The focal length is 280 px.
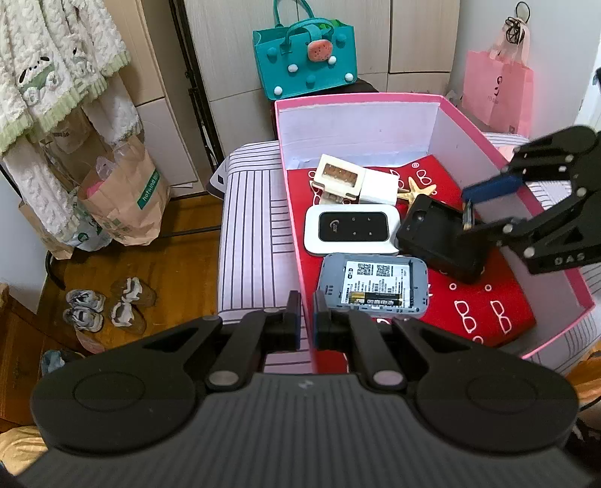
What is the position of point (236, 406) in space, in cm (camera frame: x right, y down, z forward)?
(-1.4, 3.6, 4.9)

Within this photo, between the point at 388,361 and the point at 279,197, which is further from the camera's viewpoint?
the point at 279,197

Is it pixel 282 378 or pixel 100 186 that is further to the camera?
pixel 100 186

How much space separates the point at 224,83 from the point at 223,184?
59.0 cm

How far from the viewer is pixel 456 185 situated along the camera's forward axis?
0.298 m

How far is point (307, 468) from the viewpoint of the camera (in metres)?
0.034

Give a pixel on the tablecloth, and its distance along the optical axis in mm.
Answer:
(255, 233), 301 mm

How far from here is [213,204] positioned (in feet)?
4.073

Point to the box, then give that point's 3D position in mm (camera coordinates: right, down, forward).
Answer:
(375, 103), at (81, -147, 288)

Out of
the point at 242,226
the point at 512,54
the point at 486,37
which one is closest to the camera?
the point at 242,226

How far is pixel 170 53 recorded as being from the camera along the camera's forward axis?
86.3cm

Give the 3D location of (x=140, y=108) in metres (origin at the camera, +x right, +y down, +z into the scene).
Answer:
(-0.650, -0.495, 0.899)

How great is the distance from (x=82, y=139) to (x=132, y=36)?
1.584 ft

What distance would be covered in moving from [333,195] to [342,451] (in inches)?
10.18

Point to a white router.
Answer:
(351,230)

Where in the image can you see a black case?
(439,237)

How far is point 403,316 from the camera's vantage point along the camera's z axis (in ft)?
0.698

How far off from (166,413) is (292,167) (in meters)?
0.317

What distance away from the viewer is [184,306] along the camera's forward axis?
3.104ft

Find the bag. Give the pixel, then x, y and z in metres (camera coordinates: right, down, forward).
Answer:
(304, 64), at (0.000, -0.488, 0.708)

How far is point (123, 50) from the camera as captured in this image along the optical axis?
0.606 metres

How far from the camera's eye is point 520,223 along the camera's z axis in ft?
0.464
